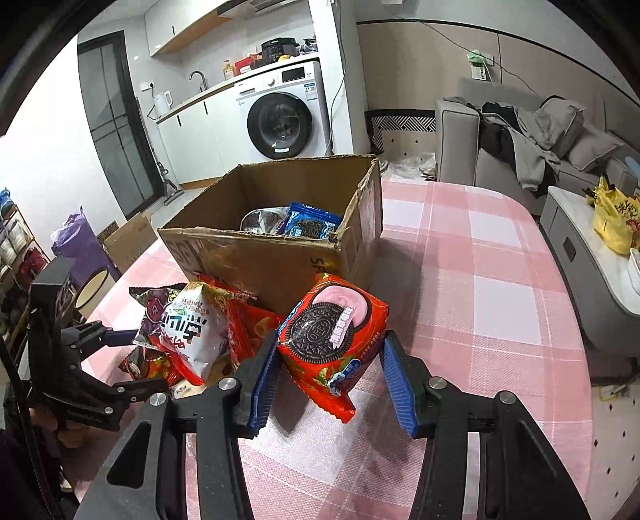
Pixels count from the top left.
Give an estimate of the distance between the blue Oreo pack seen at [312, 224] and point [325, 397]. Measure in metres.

0.164m

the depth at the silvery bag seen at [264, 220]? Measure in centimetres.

30.7cm

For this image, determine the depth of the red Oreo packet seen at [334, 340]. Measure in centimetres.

10.5cm

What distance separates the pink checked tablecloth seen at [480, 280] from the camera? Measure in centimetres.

27.6cm

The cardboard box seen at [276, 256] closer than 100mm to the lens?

nope

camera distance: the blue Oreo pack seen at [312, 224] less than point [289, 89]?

yep

